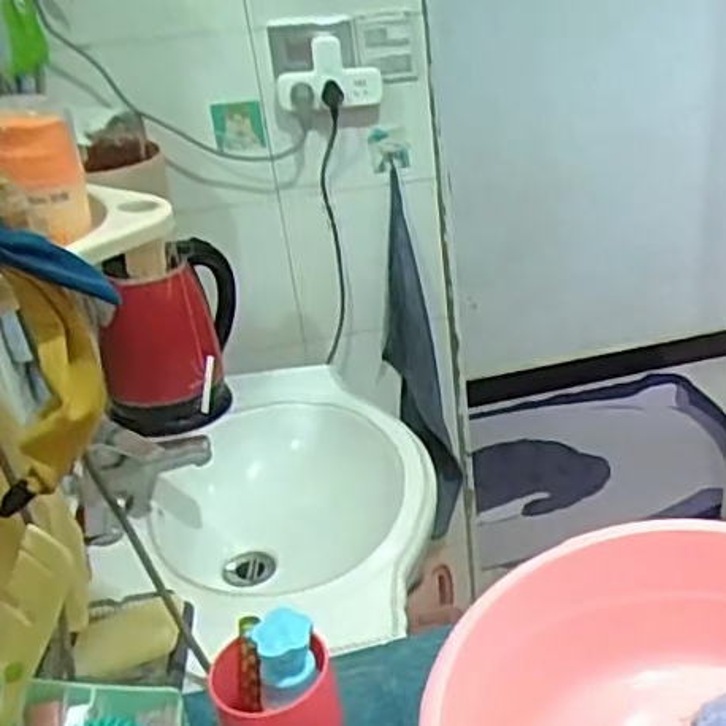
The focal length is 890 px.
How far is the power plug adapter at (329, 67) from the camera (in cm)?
121.2
